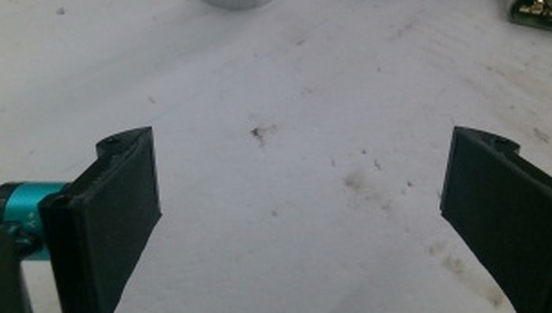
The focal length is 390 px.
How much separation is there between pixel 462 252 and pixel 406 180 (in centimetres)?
3.8

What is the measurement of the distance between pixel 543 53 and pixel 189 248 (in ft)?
0.806

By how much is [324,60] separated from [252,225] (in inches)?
4.42

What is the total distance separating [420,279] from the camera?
0.153 m

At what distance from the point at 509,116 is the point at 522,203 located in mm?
154

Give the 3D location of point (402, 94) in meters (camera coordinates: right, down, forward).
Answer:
(0.068, -0.033, 0.214)

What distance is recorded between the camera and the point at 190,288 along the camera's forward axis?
14.4 centimetres

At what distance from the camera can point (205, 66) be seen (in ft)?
0.709

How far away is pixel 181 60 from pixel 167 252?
0.113 m

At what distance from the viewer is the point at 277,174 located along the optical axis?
0.578 ft

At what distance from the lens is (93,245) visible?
7.0cm

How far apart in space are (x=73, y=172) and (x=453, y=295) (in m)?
0.162

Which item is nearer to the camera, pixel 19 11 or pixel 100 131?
pixel 100 131

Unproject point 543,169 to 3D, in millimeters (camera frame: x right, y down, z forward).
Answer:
(128, 6, 190)

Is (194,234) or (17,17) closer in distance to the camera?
(194,234)

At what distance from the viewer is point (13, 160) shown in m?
0.170

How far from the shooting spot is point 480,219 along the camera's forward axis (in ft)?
0.303

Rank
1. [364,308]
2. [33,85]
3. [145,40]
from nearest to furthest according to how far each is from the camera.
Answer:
1. [364,308]
2. [33,85]
3. [145,40]

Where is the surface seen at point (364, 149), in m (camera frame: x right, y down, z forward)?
(0.042, -0.004, 0.189)

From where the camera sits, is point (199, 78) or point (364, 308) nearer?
point (364, 308)

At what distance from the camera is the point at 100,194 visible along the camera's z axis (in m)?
0.074

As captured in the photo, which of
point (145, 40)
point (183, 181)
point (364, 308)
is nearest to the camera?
point (364, 308)

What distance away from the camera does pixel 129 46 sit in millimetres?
222
